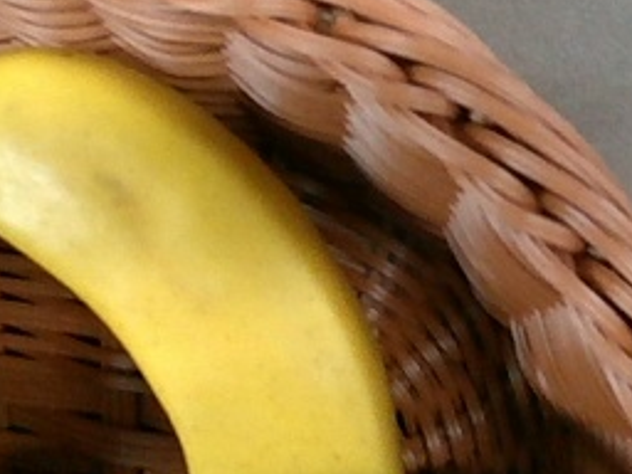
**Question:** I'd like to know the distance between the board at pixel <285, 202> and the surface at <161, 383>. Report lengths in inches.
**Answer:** Can't see any board

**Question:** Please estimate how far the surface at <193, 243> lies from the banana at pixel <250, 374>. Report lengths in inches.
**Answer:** Around 0.9 inches

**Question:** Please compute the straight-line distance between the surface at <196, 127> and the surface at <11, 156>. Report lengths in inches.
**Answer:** Around 1.2 inches

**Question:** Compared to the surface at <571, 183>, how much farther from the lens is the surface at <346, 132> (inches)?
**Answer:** Around 1.2 inches

